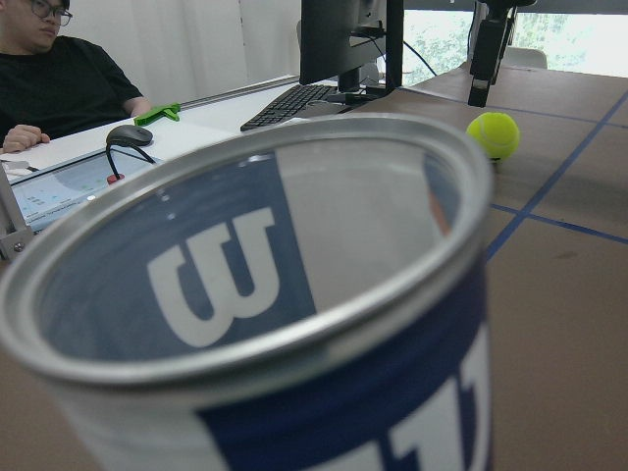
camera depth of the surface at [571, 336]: 34 cm
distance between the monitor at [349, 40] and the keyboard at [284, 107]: 28 cm
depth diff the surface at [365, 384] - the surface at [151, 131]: -107 cm
